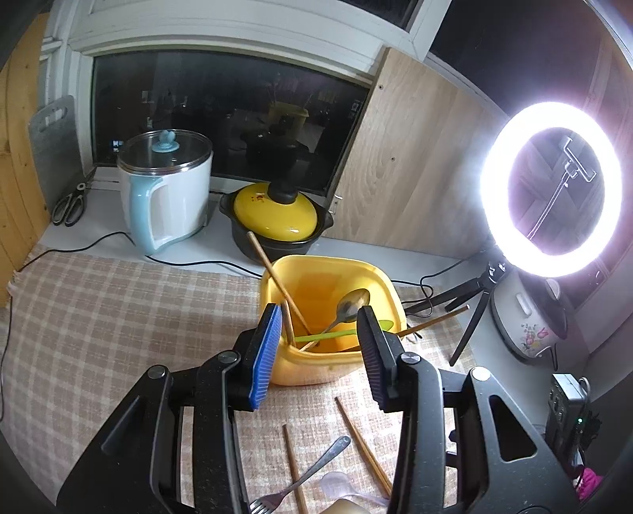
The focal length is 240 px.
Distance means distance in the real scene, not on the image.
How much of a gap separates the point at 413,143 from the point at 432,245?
0.976ft

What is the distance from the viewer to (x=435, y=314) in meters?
0.46

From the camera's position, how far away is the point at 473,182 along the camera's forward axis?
49.9cm

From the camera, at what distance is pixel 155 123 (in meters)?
0.39

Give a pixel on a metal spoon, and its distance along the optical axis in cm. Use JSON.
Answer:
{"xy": [351, 304], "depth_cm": 28.8}

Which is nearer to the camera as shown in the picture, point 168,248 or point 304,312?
point 304,312

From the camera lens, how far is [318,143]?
50.1 centimetres

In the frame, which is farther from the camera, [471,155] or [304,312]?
[471,155]

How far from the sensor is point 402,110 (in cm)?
37.4

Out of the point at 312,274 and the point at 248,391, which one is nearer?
the point at 248,391

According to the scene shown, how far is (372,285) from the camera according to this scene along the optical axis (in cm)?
28.4

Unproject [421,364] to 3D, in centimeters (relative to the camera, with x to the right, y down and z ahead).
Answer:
(3.6, 3.9, 7.2)

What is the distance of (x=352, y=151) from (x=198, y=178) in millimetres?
267

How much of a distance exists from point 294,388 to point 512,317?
0.54 metres

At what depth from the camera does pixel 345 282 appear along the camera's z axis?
11.46 inches

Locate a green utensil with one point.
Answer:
(340, 334)

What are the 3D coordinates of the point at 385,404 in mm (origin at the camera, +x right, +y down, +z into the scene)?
(22, 51, 67)

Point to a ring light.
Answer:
[552,189]

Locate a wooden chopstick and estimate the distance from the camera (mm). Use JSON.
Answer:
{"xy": [289, 328], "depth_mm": 188}

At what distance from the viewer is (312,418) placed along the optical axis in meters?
0.25

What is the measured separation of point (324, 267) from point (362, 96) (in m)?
0.39

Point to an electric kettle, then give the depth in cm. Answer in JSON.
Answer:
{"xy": [166, 194], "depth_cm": 29.3}

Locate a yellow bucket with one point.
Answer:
(332, 367)
